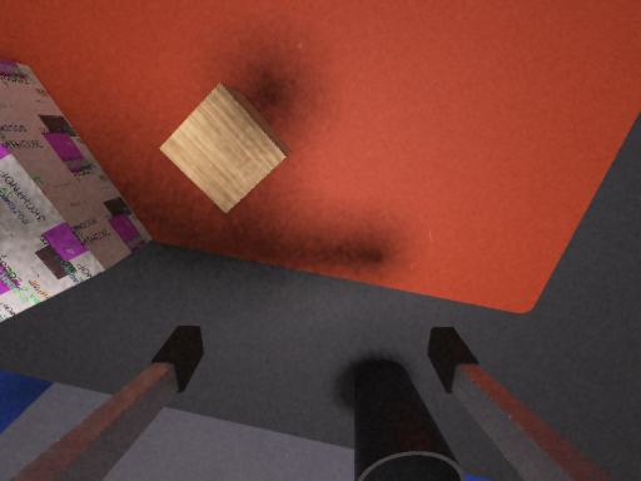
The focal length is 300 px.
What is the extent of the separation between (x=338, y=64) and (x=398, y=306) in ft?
0.570

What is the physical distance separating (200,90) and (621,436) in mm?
472

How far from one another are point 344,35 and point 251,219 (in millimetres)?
126

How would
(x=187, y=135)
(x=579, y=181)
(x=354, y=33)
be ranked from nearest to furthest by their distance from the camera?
(x=187, y=135) → (x=354, y=33) → (x=579, y=181)

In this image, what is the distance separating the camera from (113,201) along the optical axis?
0.191 meters

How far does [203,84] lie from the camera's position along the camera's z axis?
0.179m

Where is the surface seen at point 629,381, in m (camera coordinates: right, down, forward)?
(0.274, 0.125, 0.265)

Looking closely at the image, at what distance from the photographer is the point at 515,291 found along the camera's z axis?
9.10 inches

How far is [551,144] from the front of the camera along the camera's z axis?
19.4 cm

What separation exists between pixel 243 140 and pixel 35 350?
0.257 meters

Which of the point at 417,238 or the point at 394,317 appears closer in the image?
the point at 417,238

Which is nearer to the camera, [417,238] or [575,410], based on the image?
[417,238]

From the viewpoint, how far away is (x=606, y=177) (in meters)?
0.202

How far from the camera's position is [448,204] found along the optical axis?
0.207m

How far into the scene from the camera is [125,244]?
185 mm

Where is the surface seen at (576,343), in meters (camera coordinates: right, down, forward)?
(0.215, 0.087, 0.250)

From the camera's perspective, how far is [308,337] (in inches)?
9.57
